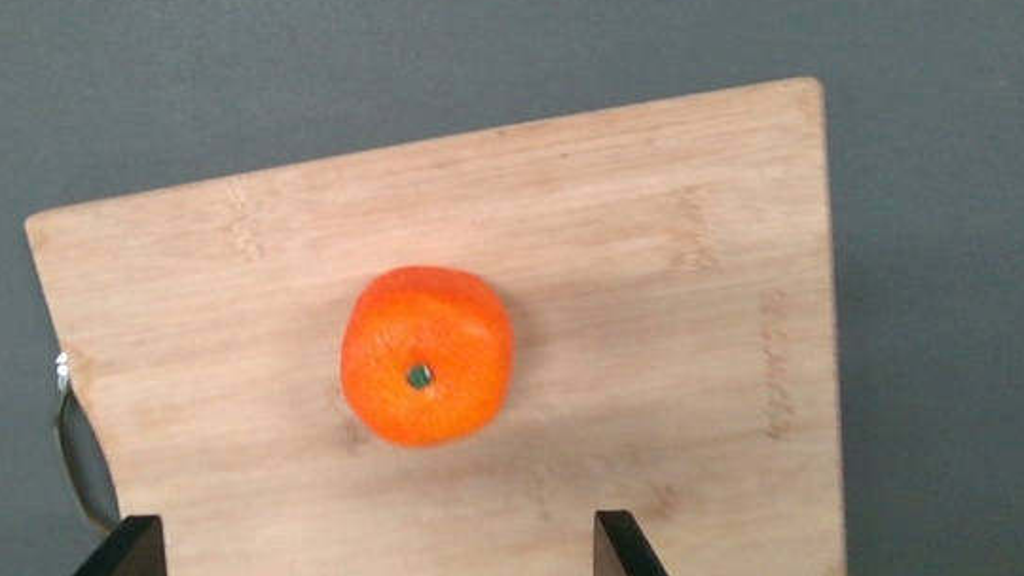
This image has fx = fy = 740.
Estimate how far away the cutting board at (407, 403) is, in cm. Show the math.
Physical span ≈ 32.6 cm
Edges: (103, 452), (833, 335)
Span in pixels = sqrt((833 - 103)^2 + (452 - 335)^2) = 739 px
Distance = focal length * physical span / span in pixels = 740 * 32.6 / 739 = 32.6 cm
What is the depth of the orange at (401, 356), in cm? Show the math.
Physical span ≈ 6.3 cm
Edges: (342, 356), (512, 356)
Span in pixels = 512 - 342 = 170 px
Distance = focal length * physical span / span in pixels = 740 * 6.3 / 170 = 27.4 cm
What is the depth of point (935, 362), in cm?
33.0
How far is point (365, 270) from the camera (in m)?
0.311
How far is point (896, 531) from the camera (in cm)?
34.9
